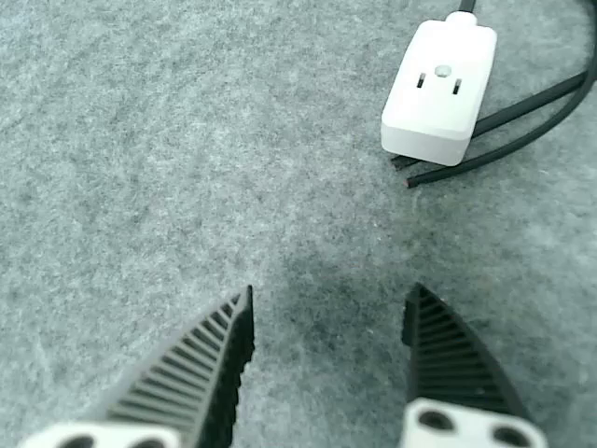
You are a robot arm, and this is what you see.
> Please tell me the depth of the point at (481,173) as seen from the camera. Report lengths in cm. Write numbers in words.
Fifteen centimetres.
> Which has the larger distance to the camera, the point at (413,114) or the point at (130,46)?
The point at (130,46).
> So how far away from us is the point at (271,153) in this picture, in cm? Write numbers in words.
Seventeen centimetres.
